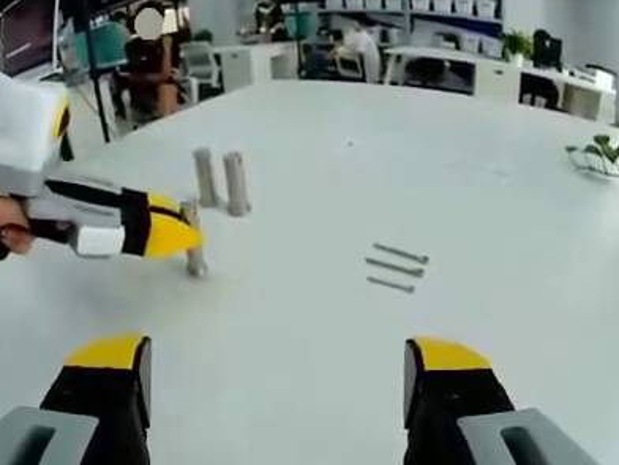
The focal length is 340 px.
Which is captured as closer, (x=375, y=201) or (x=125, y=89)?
(x=375, y=201)

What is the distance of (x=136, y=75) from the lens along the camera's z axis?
6.204 ft

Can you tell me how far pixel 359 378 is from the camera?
192 millimetres

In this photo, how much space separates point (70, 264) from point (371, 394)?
291mm

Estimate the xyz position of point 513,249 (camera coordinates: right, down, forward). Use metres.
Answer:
(0.204, 0.022, 0.288)

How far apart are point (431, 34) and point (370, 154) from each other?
4.98m

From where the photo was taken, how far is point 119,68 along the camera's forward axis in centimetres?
148.4

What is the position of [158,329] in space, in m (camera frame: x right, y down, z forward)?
(-0.106, 0.073, 0.218)

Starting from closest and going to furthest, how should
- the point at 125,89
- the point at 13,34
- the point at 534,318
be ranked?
the point at 534,318 < the point at 13,34 < the point at 125,89

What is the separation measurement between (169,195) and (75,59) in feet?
6.04

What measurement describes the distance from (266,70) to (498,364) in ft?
12.35

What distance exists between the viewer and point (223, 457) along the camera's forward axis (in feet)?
0.48

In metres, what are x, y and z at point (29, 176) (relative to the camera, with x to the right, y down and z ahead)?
(-0.151, -0.026, 0.133)

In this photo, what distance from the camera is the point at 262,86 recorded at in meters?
1.01

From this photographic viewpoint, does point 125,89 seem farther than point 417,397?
Yes

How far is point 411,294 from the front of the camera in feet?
0.82

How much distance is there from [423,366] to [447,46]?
5.29 m

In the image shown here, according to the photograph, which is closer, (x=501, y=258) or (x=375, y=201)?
(x=501, y=258)

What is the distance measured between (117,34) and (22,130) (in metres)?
1.85

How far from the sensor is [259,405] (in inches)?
6.94

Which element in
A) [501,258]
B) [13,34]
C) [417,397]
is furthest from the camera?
[13,34]

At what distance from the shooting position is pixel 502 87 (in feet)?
7.39

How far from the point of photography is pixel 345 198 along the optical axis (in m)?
0.38
